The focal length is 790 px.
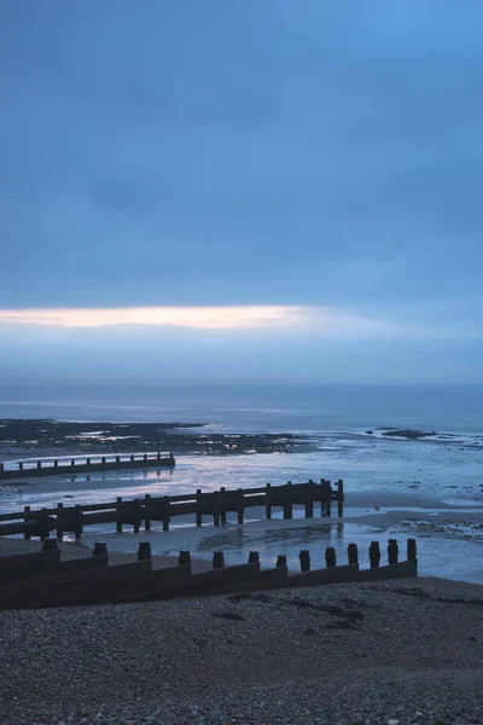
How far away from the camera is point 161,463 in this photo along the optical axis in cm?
5512

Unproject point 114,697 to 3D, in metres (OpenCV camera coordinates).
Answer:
(-1.60, 4.22, 9.98)

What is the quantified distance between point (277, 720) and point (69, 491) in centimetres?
3480

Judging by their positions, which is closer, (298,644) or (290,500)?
(298,644)

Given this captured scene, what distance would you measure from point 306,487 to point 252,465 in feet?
74.2

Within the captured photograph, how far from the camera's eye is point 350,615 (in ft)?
50.6

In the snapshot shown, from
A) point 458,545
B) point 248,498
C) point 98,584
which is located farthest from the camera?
point 248,498

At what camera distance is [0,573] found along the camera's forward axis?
1449 centimetres

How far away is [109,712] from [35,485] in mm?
36677

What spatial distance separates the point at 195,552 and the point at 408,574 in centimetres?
738

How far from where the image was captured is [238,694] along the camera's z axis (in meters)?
10.4

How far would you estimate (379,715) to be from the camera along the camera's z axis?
9625mm

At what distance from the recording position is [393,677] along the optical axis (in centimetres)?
1170

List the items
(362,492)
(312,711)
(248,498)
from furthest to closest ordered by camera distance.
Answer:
1. (362,492)
2. (248,498)
3. (312,711)

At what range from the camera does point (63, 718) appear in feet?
30.0

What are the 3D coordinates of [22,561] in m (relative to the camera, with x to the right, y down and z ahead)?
(-4.09, 3.70, 14.80)

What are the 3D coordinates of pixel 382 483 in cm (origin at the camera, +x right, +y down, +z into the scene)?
(877, 757, 4947)

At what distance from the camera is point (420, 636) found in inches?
587

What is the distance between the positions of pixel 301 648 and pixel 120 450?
5751 centimetres

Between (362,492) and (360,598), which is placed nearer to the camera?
(360,598)

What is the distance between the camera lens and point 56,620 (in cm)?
1267

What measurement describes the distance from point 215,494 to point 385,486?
18842 millimetres

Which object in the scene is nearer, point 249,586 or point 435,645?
point 435,645
